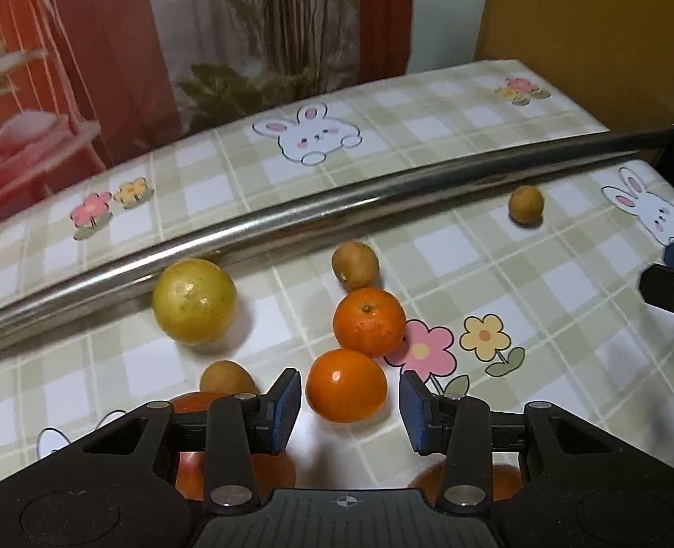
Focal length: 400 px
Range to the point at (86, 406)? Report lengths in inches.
7.3 in from the camera.
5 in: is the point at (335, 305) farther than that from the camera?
Yes
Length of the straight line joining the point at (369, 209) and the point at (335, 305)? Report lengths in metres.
The distance is about 0.062 m.
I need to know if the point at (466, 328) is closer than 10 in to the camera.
Yes
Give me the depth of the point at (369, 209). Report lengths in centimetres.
It's roughly 24.0 cm from the lens.
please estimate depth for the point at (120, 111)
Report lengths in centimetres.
Estimated at 42.2 cm.
